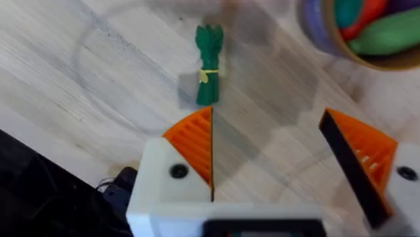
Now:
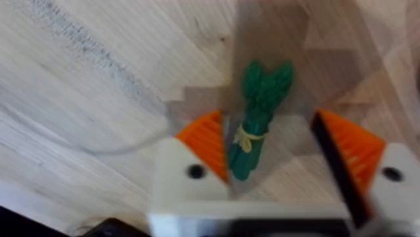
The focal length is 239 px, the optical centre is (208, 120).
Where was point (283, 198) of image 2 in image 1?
[244, 138]
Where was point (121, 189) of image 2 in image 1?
[133, 142]
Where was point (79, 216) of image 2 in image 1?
[106, 169]
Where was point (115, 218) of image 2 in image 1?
[130, 167]
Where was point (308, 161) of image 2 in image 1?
[253, 105]
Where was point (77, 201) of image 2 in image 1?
[105, 155]
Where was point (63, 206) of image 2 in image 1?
[95, 160]
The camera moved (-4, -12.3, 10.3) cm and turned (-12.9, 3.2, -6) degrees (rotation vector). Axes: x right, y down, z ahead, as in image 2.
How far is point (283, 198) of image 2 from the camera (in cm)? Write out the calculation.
Same point in image 1: (244, 138)
Lens distortion: small
Without the rotation = (244, 138) rotated by (12.9, -3.2, 6) degrees = (231, 87)
Shift in y = 87 - 198 = -111 px
Pixels from centre = 87 - 120 = -33 px
Depth = (focal length * move down - pixels from centre * move ahead) / shift = (239 * (-12.3) - (-33) * 10.3) / (-111) = (-2939.7 - (-339.9)) / (-111) = -2599.8 / (-111) = 23.4 cm
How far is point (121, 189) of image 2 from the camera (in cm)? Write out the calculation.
Same point in image 1: (133, 142)
Lens distortion: small
Without the rotation = (133, 142) rotated by (12.9, -3.2, 6) degrees = (118, 79)
Shift in y = 79 - 189 = -110 px
Pixels from centre = 79 - 120 = -41 px
Depth = (focal length * move down - pixels from centre * move ahead) / shift = (239 * (-12.3) - (-41) * 10.3) / (-110) = (-2939.7 - (-422.3)) / (-110) = -2517.4 / (-110) = 22.9 cm
